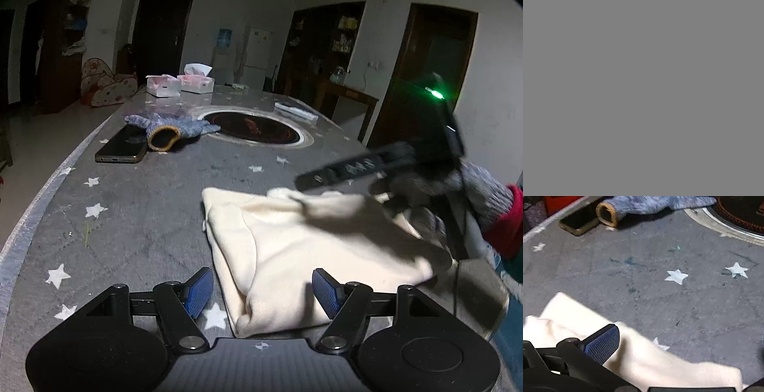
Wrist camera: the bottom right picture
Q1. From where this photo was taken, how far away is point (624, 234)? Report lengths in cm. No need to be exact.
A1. Approximately 31 cm.

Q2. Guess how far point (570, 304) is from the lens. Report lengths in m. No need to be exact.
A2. The camera is 0.21 m from point (570, 304).

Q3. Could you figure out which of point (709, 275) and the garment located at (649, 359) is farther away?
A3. Point (709, 275) lies farther out.

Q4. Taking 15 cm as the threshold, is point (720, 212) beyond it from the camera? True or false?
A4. true

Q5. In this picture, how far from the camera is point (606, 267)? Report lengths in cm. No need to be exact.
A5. 27 cm, roughly.

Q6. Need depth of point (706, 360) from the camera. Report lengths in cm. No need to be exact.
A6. Estimated at 17 cm.

